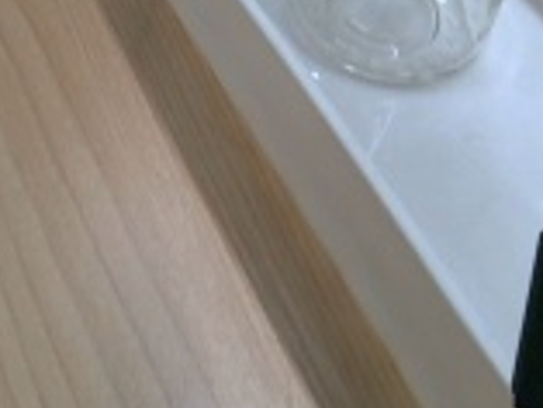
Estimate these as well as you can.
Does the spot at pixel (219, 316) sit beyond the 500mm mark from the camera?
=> No
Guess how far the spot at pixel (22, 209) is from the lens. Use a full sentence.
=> Seen from the camera, the spot at pixel (22, 209) lies at a depth of 200mm.
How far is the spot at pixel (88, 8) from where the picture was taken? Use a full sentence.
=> The spot at pixel (88, 8) sits 248mm from the camera.
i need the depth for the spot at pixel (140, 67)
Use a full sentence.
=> The distance between the camera and the spot at pixel (140, 67) comes out to 237mm.
